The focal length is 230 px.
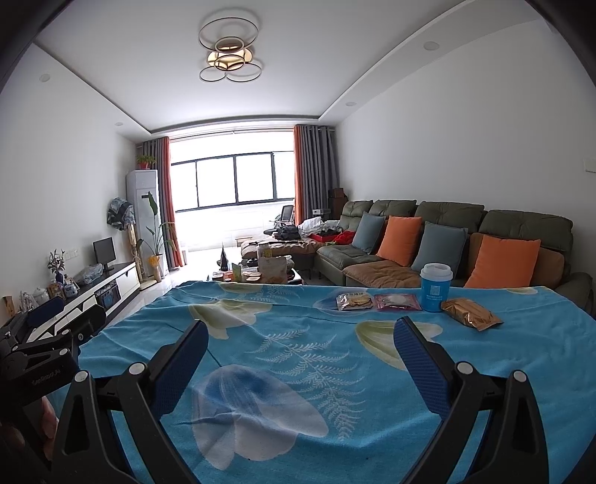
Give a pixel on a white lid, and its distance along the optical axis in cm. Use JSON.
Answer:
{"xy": [437, 271], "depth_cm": 34.8}

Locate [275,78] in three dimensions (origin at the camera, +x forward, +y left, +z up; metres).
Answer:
(2.075, 0.291, 2.103)

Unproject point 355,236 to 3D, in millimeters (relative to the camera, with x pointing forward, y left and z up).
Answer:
(2515, -617, 234)

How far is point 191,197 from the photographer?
4437 millimetres

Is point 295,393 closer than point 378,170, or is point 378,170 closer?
point 295,393

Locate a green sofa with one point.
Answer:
[521,226]

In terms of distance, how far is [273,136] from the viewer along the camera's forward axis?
427.7cm

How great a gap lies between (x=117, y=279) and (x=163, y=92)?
89.14 inches

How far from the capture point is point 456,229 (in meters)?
1.285

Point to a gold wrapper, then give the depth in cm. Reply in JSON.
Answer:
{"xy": [470, 314], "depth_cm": 29.1}

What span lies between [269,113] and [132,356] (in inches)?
152.54

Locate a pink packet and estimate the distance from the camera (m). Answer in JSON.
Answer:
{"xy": [397, 302], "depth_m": 0.401}

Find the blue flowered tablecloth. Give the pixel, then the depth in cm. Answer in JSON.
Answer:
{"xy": [298, 335], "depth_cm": 33.2}

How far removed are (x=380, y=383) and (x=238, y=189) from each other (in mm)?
4972

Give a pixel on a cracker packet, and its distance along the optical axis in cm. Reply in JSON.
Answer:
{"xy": [355, 301], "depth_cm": 40.9}

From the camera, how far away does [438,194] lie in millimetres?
1797

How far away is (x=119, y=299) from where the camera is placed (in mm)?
1977

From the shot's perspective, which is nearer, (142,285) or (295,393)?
(295,393)

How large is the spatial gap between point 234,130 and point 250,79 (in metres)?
1.695

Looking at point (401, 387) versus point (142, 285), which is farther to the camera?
point (142, 285)

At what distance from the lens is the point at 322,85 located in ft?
7.625

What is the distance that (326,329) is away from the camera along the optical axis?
34.2cm

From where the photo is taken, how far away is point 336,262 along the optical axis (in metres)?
2.085
